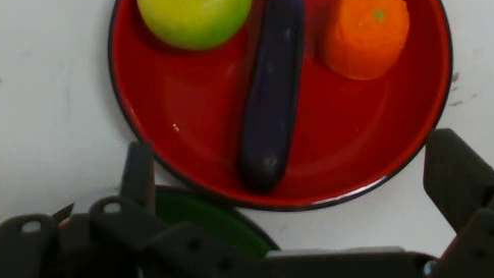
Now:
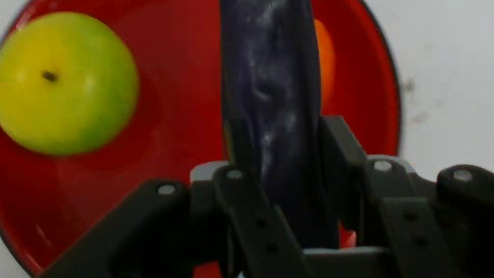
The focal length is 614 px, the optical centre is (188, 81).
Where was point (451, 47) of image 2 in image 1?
[493, 54]
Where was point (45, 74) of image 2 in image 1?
out of view
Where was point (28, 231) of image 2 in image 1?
[135, 93]
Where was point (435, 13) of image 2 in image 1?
[487, 26]
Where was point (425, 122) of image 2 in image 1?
[458, 103]
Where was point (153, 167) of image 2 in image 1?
[237, 79]
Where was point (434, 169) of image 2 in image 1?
hidden
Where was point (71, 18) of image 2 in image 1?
out of view
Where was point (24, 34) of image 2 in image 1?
out of view
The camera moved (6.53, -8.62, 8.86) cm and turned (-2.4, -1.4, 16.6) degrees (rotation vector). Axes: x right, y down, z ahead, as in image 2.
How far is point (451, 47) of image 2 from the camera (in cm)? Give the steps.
In image 1: (493, 54)
Lens distortion: small
Corrected for the turn = (493, 54) rotated by (2.4, 1.4, -16.6) degrees = (489, -62)
Disparity in y = -62 − 47 = -109 px
Pixels from centre = -62 − 81 = -143 px
Depth = (focal length × move down − pixels from centre × move ahead) / disparity = (614 × (-8.62) − (-143) × 8.86) / (-109) = (-5292.68 − (-1266.98)) / (-109) = -4025.7 / (-109) = 36.9 cm
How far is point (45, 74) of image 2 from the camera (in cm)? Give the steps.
In image 1: out of view, so can't triangulate
Depth ≈ 33.1 cm
